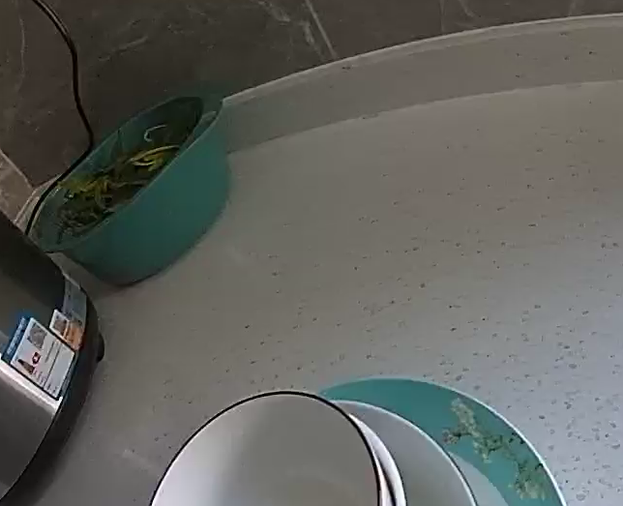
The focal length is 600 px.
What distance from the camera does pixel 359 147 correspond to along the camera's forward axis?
0.561 metres

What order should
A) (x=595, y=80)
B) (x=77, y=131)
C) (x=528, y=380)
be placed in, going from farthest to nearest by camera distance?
(x=77, y=131)
(x=595, y=80)
(x=528, y=380)

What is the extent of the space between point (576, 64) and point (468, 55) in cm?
9.2

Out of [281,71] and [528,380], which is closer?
[528,380]

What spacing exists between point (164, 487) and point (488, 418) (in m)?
0.158

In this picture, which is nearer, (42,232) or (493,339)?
(493,339)

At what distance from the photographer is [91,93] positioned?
65.2 cm

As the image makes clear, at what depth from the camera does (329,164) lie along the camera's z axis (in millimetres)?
564

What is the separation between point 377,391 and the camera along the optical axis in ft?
0.988

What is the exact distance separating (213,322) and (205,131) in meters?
0.171

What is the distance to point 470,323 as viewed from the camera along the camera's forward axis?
0.364 meters

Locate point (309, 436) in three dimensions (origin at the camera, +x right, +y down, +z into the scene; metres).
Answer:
(-0.002, 0.076, 0.242)

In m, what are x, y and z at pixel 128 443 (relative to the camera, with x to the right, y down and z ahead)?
(-0.155, 0.141, 0.452)

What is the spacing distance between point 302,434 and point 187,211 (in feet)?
1.172

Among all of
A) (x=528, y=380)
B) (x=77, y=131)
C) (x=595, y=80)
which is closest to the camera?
(x=528, y=380)

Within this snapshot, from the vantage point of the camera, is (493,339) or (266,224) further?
(266,224)

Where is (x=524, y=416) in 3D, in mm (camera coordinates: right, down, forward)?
(115, 88, 297)

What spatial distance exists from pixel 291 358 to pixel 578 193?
236 millimetres

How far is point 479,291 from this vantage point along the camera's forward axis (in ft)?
1.239

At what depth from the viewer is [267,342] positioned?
443mm

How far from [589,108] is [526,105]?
56mm

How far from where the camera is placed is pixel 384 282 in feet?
1.393

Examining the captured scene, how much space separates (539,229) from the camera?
0.389m
